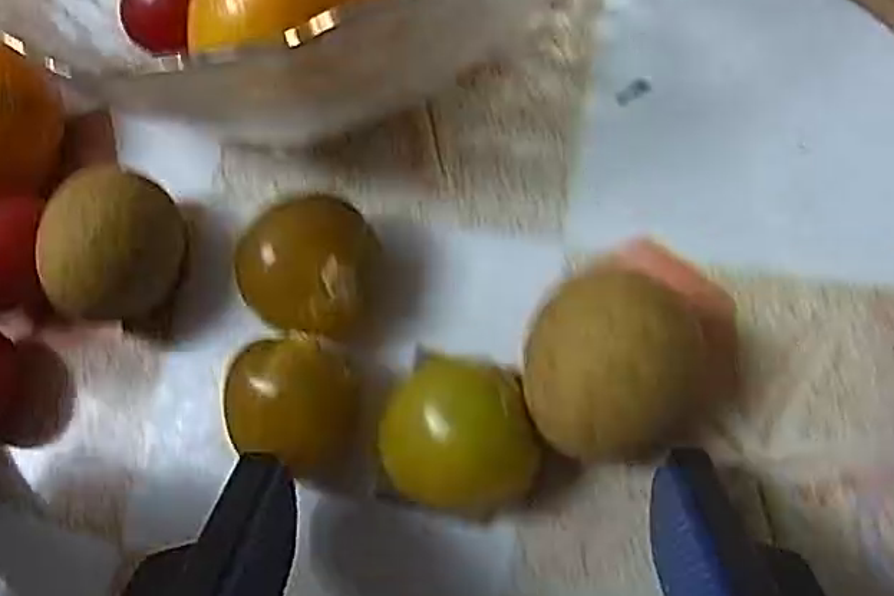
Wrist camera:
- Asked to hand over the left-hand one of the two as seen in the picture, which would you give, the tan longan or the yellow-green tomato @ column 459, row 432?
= the yellow-green tomato
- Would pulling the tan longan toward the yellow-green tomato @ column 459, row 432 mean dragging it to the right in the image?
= no
